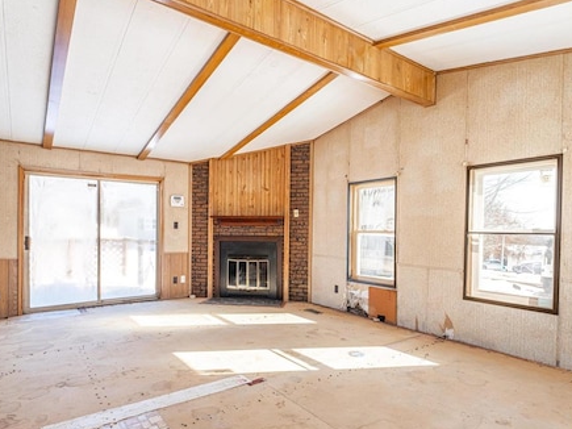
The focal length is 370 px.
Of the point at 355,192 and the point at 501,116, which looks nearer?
the point at 501,116

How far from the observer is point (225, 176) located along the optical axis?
262 inches

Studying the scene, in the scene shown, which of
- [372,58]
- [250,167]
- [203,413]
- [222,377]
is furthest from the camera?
[250,167]

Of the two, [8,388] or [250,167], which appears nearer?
[8,388]

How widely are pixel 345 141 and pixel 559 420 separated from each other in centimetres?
429

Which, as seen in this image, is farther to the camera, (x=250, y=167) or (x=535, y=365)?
(x=250, y=167)

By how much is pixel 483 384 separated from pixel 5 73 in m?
5.18

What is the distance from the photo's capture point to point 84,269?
5690 mm

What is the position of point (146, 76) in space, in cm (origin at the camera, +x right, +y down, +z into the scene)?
(-143, -140, 377)

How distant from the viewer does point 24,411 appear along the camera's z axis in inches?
98.8

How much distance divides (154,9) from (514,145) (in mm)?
3676

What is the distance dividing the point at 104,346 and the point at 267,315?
2.31 metres

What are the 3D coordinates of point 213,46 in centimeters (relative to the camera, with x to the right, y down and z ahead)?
(-67, -152, 339)

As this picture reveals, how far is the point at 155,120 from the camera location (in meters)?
4.79

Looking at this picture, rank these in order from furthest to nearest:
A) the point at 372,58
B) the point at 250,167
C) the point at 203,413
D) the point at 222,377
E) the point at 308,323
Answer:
the point at 250,167 → the point at 308,323 → the point at 372,58 → the point at 222,377 → the point at 203,413

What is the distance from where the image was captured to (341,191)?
589cm

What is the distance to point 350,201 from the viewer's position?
574 cm

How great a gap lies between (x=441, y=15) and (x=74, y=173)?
526 centimetres

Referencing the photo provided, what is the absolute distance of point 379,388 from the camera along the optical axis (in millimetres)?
3020

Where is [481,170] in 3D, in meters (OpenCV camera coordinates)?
(2.21, -0.49, 4.25)

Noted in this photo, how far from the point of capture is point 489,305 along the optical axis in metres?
4.08

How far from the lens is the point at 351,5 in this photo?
3086 millimetres

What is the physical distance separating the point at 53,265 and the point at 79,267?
36 cm
